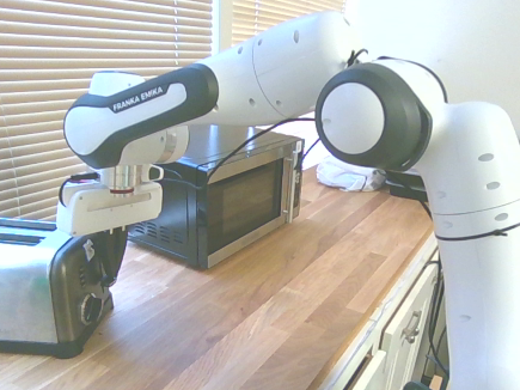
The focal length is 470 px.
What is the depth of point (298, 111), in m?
0.583
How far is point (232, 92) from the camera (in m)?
0.570
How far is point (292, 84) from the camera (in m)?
0.545
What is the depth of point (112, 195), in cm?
79.4
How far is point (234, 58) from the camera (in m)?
0.565
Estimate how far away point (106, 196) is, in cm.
78.3
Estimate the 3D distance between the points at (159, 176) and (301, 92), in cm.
41.4
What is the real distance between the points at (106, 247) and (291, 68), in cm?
49.3
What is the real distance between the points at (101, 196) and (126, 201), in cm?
5.8
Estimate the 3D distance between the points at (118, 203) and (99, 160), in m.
0.180
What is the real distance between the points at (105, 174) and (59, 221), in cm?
10.3
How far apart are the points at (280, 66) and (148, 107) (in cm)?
17.8
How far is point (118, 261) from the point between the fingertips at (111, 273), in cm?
2.9
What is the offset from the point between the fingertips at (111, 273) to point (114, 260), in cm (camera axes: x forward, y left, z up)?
-1.9, -1.3, 2.4
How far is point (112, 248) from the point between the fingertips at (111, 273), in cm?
5.7
